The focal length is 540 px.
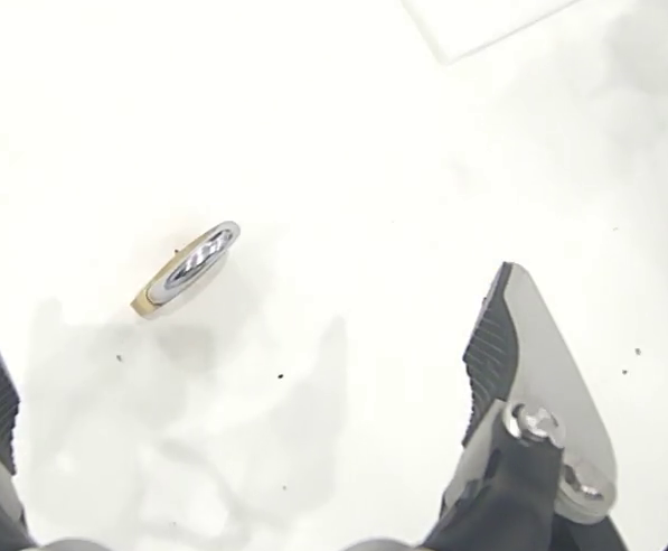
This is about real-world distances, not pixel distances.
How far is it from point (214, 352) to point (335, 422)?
61 mm

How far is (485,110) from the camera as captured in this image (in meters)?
0.28

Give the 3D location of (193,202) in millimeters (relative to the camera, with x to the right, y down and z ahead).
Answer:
(-59, -31, 219)

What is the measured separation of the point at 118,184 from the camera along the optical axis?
0.21 meters

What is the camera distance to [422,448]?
251 mm

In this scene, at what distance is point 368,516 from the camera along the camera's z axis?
237 millimetres

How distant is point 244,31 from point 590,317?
22.4cm

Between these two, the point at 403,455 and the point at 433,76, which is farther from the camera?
the point at 433,76

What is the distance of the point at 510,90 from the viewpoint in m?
0.29

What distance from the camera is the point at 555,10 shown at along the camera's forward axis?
31.4cm

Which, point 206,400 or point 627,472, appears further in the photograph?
point 627,472

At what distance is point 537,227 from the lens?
0.29 meters

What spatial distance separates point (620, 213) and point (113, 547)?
298mm

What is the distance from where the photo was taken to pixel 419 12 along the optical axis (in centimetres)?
27.5

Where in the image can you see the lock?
(185, 273)

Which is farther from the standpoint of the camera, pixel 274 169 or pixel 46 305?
pixel 274 169

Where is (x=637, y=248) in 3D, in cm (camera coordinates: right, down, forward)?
(16.3, -1.5, 31.7)

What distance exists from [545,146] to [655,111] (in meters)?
0.09
